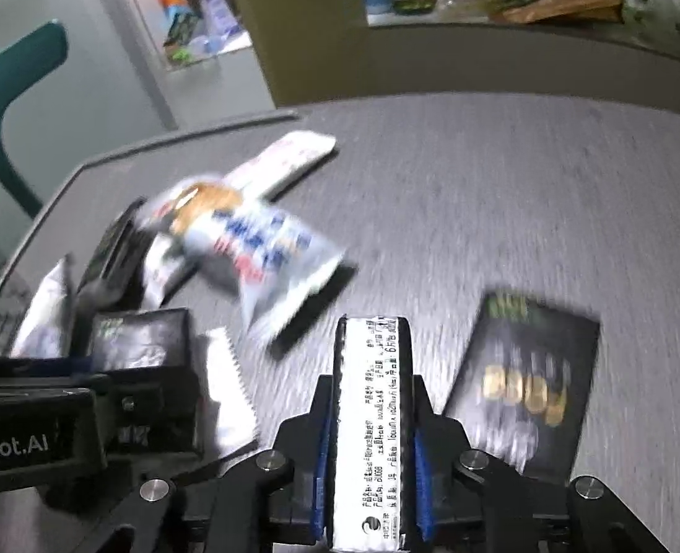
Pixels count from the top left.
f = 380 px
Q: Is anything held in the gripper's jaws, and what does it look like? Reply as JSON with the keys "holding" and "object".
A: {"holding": true, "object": "narrow black pack with a white printed label"}
Q: Estimate the camera's range to the point at column 596, row 268. Report lengths in cm. Tell me briefly.
A: Estimated at 15.5 centimeters.
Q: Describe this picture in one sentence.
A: A robot gripper works over a grey table scattered with packaged items, with a green chair part and some shelves in the background.
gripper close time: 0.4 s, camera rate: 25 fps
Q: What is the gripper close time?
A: 0.4 s
Q: i need the depth for the flat black pack at column 527, row 387
Report lengths in cm. Tell me briefly.
A: 11.3 centimeters or so.
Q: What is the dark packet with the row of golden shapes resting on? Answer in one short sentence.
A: It is resting on the grey table.
